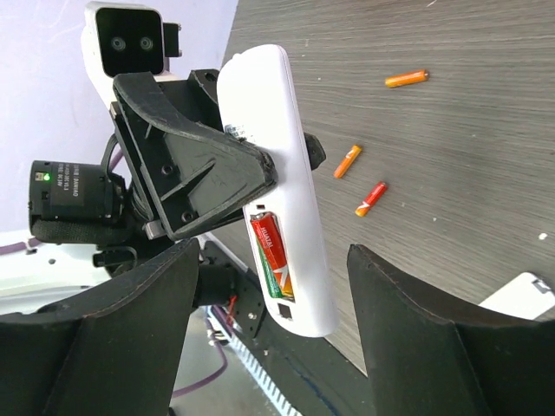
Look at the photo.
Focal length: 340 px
Which of the remote at (277, 130) and point (219, 273) is at the greater distance from the camera?
Point (219, 273)
Straight-line distance, point (212, 154) to the remote at (277, 130)?
About 3.6 cm
Measure how far point (410, 77) and point (491, 136) are from each other.
About 9.6 cm
In the actual world, point (184, 318) is how far from point (478, 81)?
About 29.8 cm
Identify the one closer to the camera: point (478, 81) or point (184, 318).
Point (184, 318)
